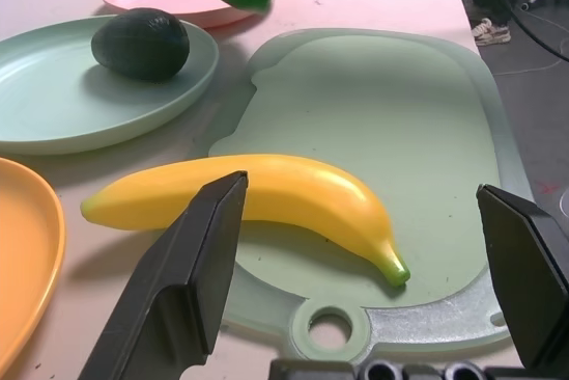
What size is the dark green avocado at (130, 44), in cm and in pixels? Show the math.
True size ≈ 7.2 cm
Edges: (91, 44), (189, 44)
Size in the image = 189 − 91 = 98 px
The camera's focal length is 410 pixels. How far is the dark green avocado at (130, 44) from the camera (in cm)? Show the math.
Depth = focal length × true size / size in the image = 410 × 7.2 / 98 = 30.1 cm
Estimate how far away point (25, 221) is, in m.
0.208
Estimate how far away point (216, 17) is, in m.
0.396
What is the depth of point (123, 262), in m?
0.200
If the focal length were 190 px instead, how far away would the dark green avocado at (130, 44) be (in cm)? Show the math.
Depth = focal length × true size / size in the image = 190 × 7.2 / 98 = 14.0 cm
